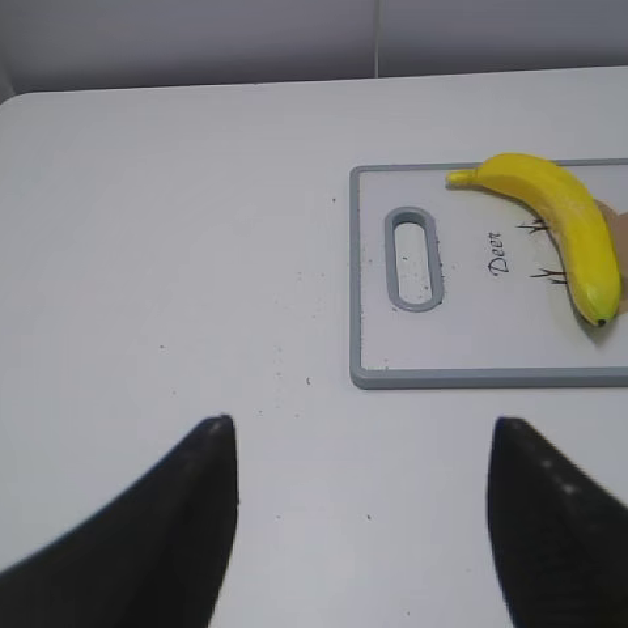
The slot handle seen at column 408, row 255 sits 14.9 inches from the gripper's fingertips.
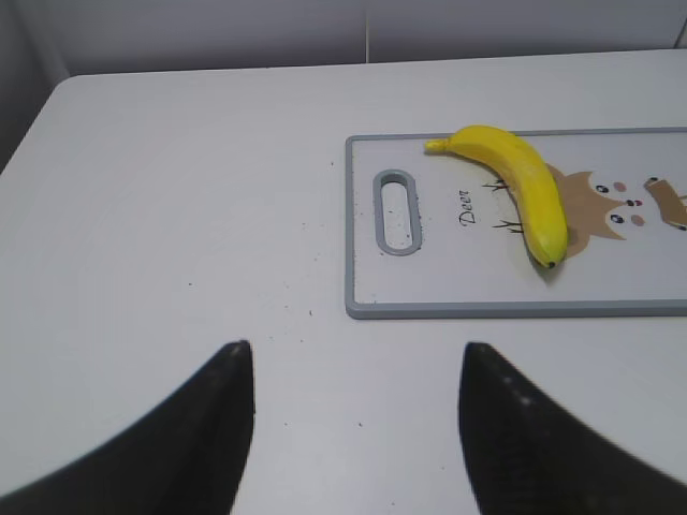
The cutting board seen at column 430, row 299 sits 12.1 inches from the gripper's fingertips.
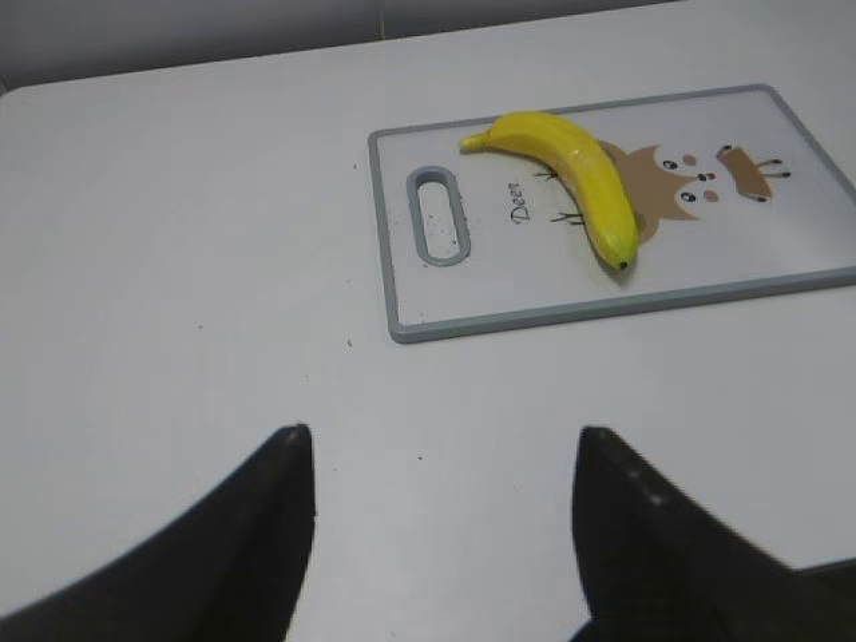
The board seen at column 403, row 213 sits 16.1 inches from the gripper's fingertips.
